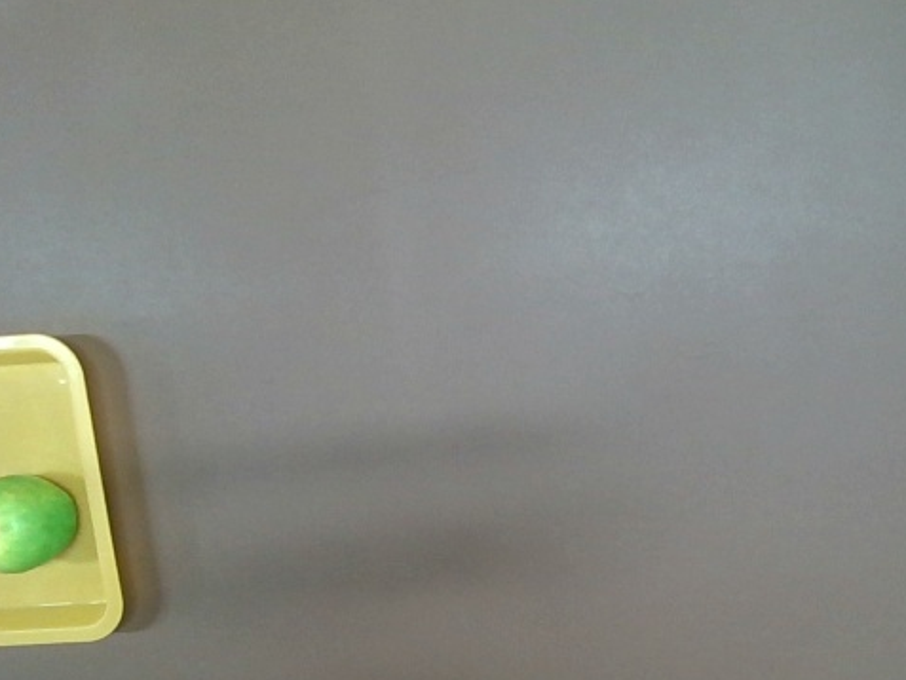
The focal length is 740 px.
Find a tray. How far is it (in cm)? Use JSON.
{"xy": [2, 397], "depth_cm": 62.0}
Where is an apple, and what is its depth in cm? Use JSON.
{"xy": [12, 521], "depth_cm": 57.2}
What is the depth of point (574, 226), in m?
0.576
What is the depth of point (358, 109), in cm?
56.7
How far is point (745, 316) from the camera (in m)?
0.583
